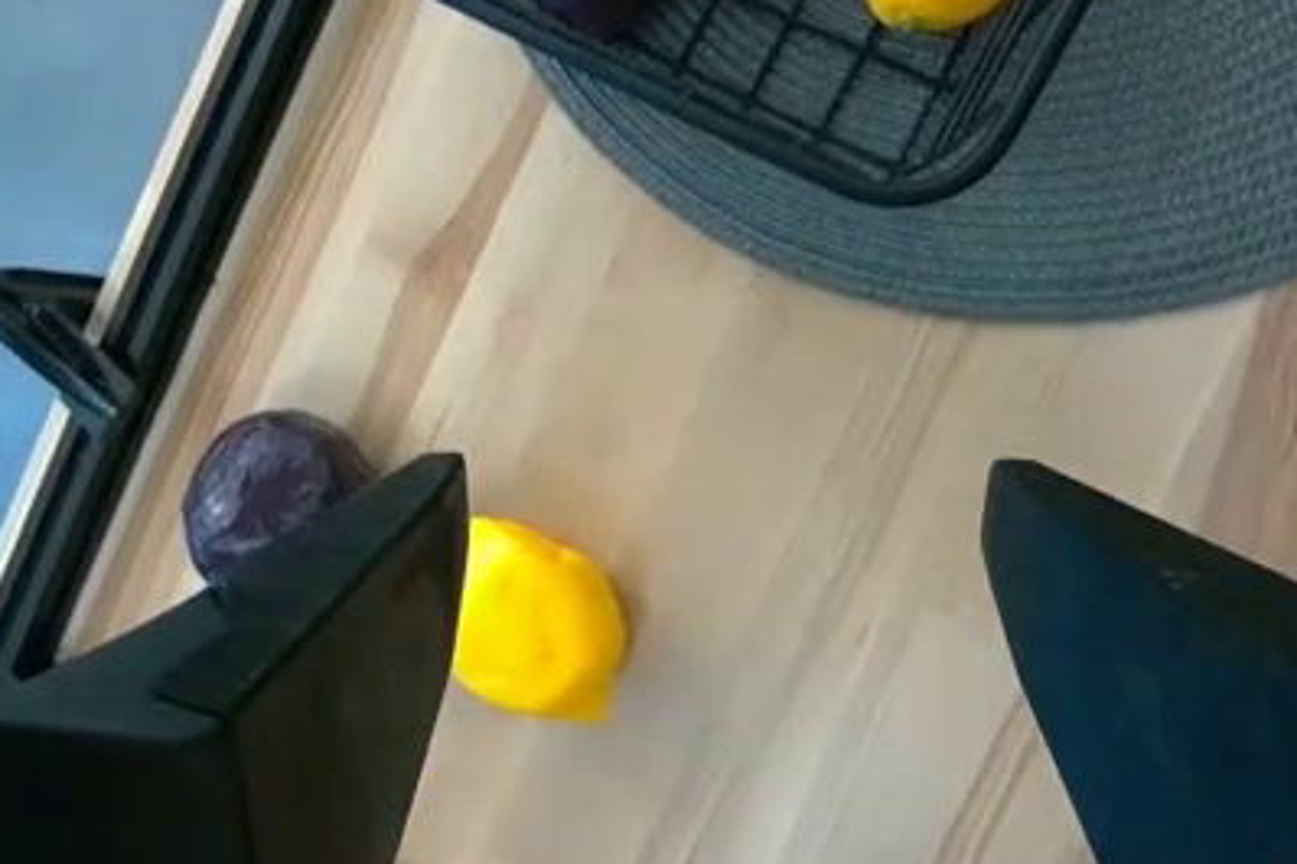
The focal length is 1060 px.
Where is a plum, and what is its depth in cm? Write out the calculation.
Location: (272, 497)
Opposite edges: (184, 535), (335, 428)
Size in the image = √((335 − 184)² + (535 − 428)²) = 185 px
Physical size ≈ 5.5 cm
Distance from the camera = focal length × physical size ÷ size in the image = 1060 × 5.5 ÷ 185 = 31.5 cm
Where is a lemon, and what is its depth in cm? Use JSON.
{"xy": [532, 617], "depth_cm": 30.3}
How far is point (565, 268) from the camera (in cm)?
35.0
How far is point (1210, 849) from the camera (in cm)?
7.3
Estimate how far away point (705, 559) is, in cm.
33.0
